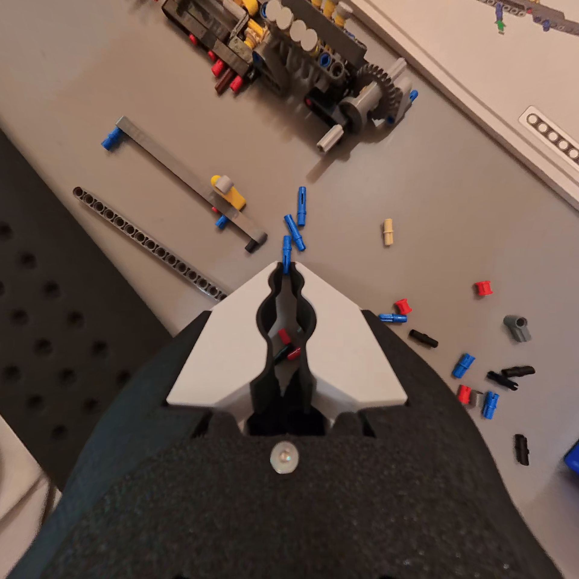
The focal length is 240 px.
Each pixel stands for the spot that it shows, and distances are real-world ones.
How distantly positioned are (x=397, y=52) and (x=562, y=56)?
0.10 m

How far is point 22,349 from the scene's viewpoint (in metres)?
0.14

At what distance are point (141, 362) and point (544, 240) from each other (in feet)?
0.83

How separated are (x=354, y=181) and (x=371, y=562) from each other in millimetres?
164

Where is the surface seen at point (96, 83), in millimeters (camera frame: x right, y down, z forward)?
(-126, -135, 159)

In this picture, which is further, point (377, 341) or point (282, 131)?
point (282, 131)

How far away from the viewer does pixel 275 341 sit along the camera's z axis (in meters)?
0.15

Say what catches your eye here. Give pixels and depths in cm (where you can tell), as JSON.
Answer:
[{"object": "part-built model", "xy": [300, 53]}, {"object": "blue pin", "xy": [286, 252], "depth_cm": 14.9}, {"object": "grey table", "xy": [407, 175], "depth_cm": 15.4}]

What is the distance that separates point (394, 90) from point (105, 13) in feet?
0.64

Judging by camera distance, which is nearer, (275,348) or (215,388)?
(215,388)

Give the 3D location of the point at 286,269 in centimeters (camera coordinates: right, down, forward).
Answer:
(-0.2, -1.2, 14.8)

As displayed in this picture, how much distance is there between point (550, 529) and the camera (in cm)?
14.7

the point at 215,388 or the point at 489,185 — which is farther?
the point at 489,185

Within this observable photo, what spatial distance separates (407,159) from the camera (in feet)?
0.51

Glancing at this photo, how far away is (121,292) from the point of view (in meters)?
0.15

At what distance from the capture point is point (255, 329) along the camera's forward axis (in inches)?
3.41

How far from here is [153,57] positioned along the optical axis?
0.16 metres

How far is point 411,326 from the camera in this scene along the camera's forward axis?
15.2 centimetres
